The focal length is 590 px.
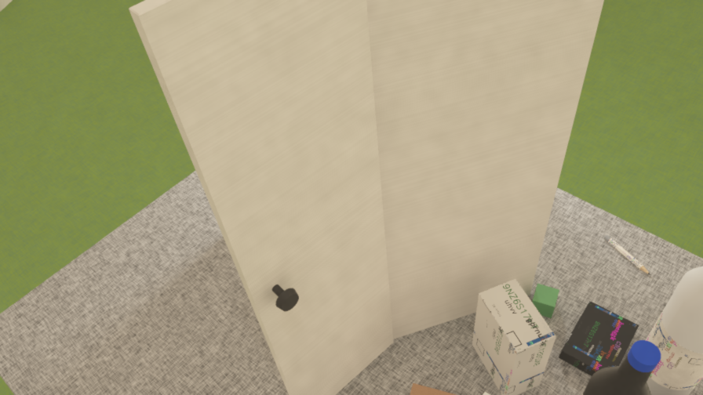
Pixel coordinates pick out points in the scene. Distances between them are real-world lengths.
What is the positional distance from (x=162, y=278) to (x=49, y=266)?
1174 mm

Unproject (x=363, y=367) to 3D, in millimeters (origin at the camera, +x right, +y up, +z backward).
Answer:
(20, -281, -971)

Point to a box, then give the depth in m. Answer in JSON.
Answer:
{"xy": [598, 339], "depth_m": 0.948}

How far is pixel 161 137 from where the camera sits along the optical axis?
2.49 m

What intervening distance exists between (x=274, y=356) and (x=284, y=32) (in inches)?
17.64

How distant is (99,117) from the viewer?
2618 millimetres

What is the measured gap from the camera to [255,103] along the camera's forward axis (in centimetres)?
50.0

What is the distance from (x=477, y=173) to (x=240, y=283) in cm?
55.3

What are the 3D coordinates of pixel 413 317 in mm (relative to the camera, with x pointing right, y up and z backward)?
(104, -200, -978)

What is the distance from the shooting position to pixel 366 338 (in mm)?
918

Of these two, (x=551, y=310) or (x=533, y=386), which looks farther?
(x=551, y=310)

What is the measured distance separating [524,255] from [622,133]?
1.56 m

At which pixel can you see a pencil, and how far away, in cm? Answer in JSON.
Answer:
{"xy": [625, 254], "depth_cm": 107.2}

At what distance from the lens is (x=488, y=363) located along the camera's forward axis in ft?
3.08

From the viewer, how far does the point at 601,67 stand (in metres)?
2.53

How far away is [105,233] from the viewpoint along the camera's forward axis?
2.16 m

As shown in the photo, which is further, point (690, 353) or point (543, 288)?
point (543, 288)

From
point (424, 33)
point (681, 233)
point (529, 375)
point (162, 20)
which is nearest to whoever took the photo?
point (162, 20)

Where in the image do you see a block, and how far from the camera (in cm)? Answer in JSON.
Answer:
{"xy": [545, 299], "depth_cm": 99.3}

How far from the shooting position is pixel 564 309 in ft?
3.34
